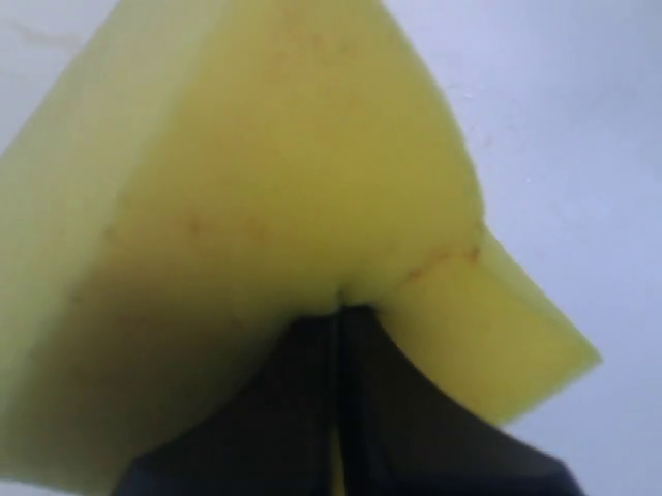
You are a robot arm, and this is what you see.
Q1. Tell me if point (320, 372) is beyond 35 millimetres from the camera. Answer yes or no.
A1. Yes

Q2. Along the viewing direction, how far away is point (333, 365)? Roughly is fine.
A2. 11 centimetres

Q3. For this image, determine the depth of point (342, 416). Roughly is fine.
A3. 10 centimetres

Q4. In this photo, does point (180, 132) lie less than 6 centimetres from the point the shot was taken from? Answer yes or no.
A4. No

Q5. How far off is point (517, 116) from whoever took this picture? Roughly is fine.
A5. 14 centimetres

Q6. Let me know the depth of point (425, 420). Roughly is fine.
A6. 7 centimetres

